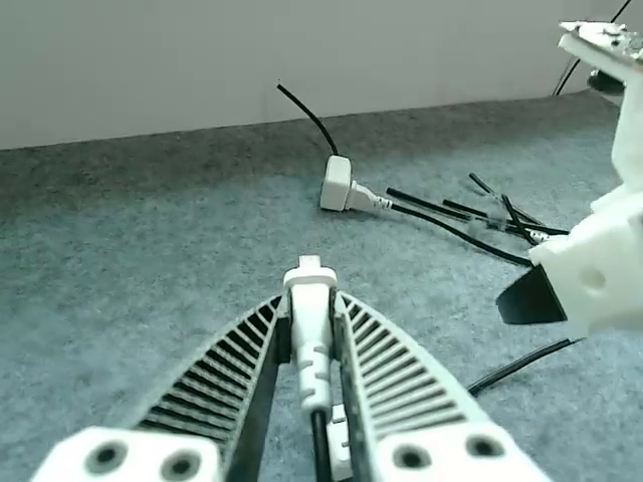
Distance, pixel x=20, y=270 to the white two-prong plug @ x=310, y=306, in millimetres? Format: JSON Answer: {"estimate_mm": 271}
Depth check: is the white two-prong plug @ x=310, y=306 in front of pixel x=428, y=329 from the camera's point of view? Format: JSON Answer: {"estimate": true}
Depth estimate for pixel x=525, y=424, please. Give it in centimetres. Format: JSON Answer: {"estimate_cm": 26.1}
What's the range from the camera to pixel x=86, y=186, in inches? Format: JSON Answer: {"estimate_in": 15.6}
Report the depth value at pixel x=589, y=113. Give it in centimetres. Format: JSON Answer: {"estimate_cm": 66.7}
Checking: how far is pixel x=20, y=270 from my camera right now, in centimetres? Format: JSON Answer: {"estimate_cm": 31.2}
